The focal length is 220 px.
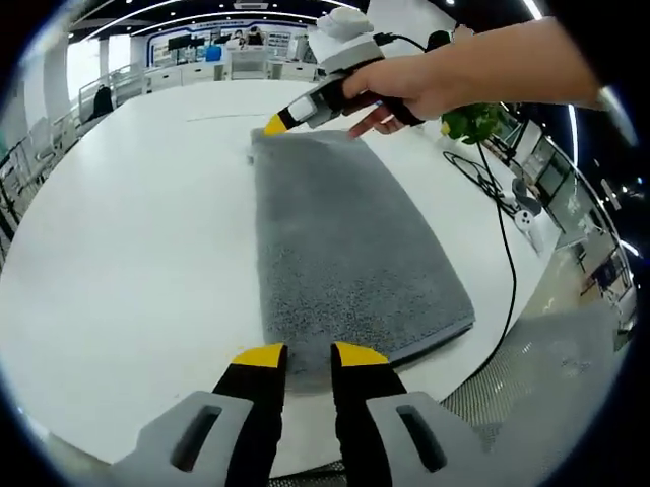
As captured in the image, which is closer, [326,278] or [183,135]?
[326,278]

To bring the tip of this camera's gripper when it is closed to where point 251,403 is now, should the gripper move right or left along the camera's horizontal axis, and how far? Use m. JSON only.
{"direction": "left", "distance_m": 0.019}

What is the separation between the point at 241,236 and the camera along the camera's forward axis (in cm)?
19.6

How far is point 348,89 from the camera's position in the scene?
176mm

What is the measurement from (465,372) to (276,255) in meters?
0.218

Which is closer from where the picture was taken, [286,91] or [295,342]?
[295,342]

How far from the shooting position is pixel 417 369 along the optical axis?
148mm

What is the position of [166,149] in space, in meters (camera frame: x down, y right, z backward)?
(-0.167, -0.259, -0.273)

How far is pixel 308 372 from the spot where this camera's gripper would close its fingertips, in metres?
0.032

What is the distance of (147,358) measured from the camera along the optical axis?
0.108 metres

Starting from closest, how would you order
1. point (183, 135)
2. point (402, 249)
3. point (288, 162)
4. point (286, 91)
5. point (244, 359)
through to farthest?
1. point (244, 359)
2. point (402, 249)
3. point (288, 162)
4. point (183, 135)
5. point (286, 91)

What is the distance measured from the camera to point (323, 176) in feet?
0.827

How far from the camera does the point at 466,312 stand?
0.510 feet

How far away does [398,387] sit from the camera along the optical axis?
0.064 metres

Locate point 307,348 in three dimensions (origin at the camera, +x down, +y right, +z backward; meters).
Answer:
(0.068, -0.007, -0.134)

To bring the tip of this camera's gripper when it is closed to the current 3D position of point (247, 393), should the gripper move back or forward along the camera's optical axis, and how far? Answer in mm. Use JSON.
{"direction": "back", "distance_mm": 63}

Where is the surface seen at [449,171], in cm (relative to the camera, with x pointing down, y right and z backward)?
(-19.2, 33.5, -44.8)

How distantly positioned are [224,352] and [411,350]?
13.6 centimetres

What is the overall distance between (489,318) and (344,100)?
0.308 meters

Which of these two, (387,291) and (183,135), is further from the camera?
(183,135)

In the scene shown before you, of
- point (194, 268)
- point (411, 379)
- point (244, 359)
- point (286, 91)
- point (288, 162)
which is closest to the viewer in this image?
point (244, 359)

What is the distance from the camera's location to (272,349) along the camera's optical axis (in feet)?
0.314

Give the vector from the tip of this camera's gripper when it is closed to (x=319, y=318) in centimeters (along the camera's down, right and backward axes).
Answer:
(0.0, 0.4, -2.4)

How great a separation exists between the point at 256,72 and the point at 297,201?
8.626 feet

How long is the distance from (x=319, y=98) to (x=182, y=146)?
0.247 meters

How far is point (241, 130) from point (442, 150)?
60.2cm

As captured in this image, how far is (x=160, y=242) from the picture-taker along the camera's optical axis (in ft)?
0.560
